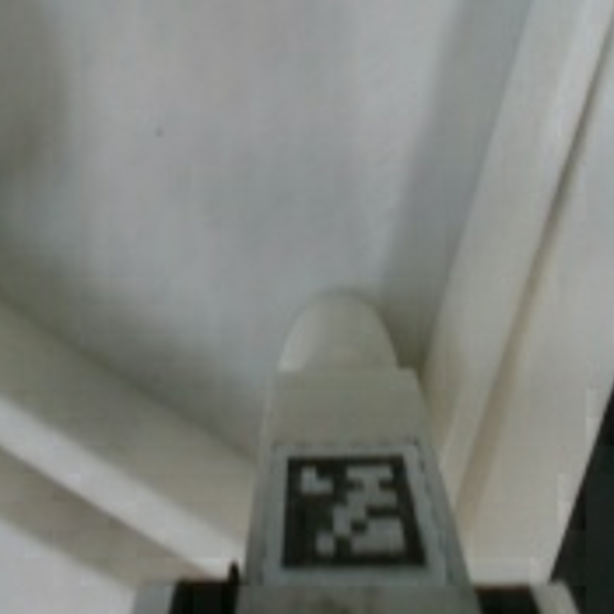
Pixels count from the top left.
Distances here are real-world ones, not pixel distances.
> Work out how far point (278,114) is from point (163,33). A rough figure will do.
29 mm
> How far do you reckon point (180,398) is from point (1,152)? A rough figure will do.
54 mm
> What's the camera's distance to point (19,573)? A rough figure will do.
125 mm
> Depth of point (180,398) from the viewer? A rough figure will do.
145 mm
> Are the camera and point (124,471) more than 220 mm apart? Yes or no?
no
> How far back from the lens is point (278,114)? A rough figure will do.
136 mm
